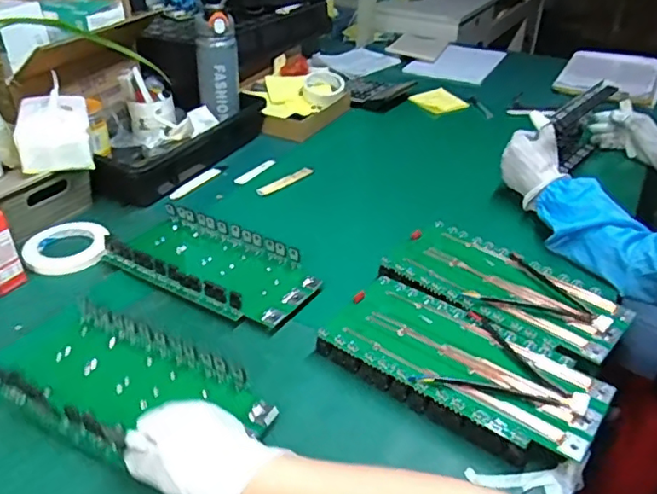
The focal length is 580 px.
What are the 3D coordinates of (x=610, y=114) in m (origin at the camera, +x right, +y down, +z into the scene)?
(0.528, -0.247, 1.079)

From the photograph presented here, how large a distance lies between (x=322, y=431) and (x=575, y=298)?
0.34 m

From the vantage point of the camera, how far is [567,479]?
0.52 meters

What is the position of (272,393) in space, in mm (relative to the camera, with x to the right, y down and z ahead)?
(-57, 149, 585)

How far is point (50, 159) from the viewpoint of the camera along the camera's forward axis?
2.640ft

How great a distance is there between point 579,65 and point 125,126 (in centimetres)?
112.6

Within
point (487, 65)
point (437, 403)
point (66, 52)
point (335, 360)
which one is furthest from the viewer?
point (487, 65)

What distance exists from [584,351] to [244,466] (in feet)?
1.25

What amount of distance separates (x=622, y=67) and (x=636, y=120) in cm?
40.5

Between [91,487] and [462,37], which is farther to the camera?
[462,37]

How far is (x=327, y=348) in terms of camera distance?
0.64m

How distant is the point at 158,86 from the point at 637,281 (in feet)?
2.95

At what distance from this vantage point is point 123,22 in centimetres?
109.5

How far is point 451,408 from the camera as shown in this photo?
55.5cm

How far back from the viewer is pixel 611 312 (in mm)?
674

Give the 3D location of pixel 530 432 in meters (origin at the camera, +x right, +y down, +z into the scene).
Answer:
(0.184, 0.169, 0.527)

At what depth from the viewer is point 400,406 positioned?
1.953 ft

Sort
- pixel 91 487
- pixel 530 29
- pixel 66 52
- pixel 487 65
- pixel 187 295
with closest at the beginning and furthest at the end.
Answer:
pixel 91 487, pixel 187 295, pixel 66 52, pixel 487 65, pixel 530 29

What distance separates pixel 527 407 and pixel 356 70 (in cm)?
108.4

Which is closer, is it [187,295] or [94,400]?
[94,400]

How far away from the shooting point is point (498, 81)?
1354 mm

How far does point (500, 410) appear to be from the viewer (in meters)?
0.55

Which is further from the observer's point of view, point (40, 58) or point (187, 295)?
point (40, 58)
